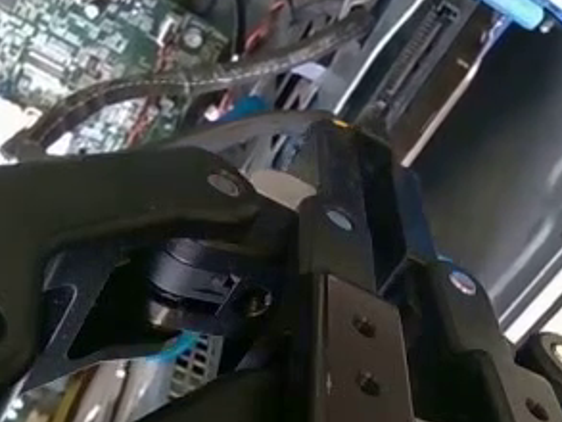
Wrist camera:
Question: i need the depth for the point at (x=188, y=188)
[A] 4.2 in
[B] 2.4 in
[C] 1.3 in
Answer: A

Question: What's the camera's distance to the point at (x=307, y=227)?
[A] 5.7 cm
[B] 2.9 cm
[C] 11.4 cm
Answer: C

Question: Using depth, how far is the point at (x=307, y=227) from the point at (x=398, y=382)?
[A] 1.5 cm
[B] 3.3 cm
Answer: B

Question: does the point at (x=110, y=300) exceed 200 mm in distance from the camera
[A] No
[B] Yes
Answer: A

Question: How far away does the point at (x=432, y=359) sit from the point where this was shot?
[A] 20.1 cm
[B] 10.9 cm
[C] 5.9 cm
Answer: B

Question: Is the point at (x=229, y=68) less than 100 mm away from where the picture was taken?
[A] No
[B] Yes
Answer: A

